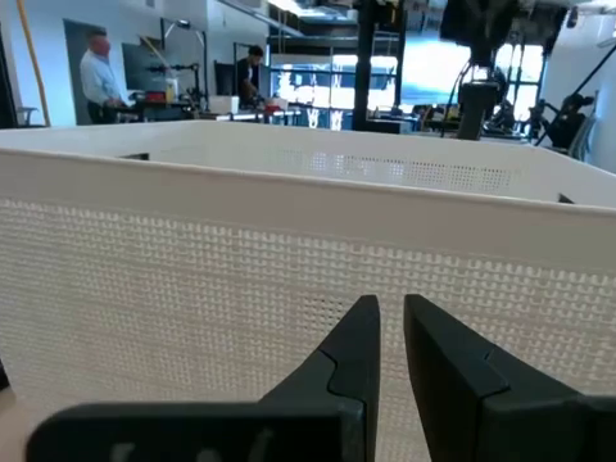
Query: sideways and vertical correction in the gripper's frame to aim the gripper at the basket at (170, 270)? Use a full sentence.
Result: In the gripper's frame, pointing the fingers straight at the basket at (170, 270) calls for a shift of 94mm left and 26mm down.
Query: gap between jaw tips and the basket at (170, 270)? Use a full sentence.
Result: The distance separating the basket from the fingertips is 126mm.
